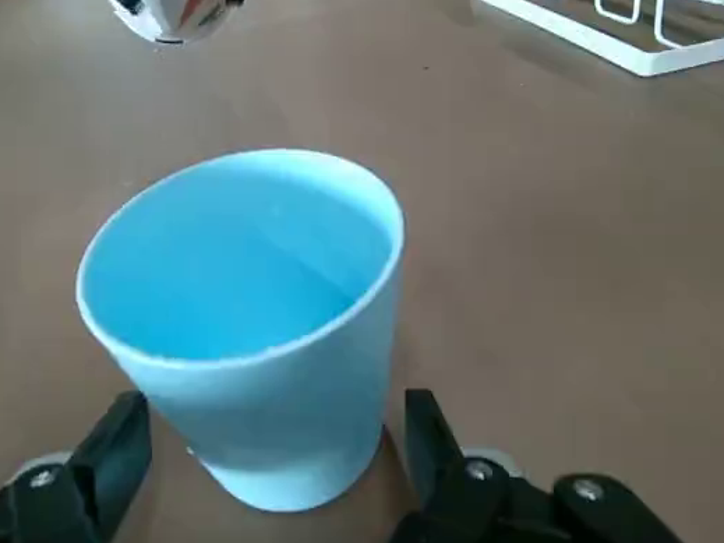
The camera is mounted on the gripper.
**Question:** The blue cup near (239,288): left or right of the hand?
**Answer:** Pretty sure it's left.

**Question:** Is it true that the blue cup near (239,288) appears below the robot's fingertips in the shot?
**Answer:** No.

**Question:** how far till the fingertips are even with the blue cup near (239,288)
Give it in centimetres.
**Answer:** 1.8 cm from the fingertips.

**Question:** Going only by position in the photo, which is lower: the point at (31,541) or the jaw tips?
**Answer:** In the photo, the point at (31,541) appears lower than the jaw tips.

